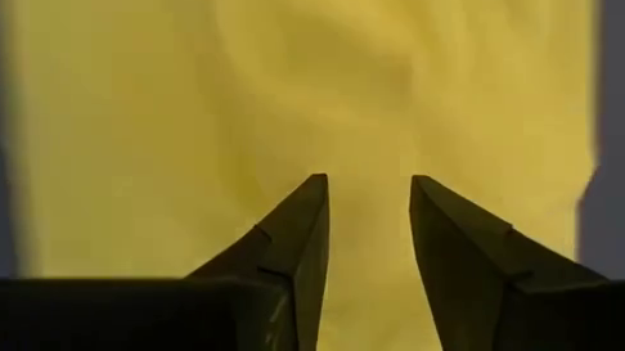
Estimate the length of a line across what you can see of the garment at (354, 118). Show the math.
Physical span ≈ 21.7 cm
Endpoints: (5, 118), (593, 118)
Span in the image = 593 - 5 = 588 px
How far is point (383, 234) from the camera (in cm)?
15.6
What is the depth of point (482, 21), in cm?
15.7
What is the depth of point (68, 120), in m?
0.12
